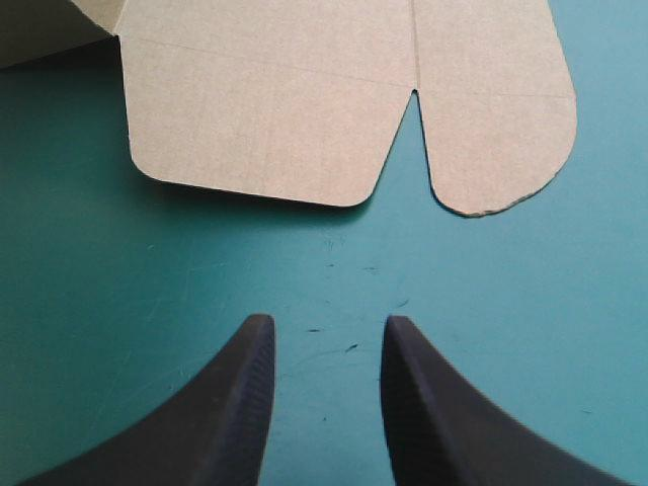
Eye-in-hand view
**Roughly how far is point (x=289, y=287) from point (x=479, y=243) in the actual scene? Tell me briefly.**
About 101 millimeters.

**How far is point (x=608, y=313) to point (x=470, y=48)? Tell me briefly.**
Around 191 millimeters, point to point.

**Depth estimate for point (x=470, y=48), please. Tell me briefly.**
339 millimeters from the camera.

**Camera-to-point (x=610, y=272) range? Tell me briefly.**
252 millimeters, roughly.

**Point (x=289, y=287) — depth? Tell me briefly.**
244 millimeters.

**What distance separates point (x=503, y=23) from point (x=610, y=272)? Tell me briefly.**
Approximately 193 millimeters.

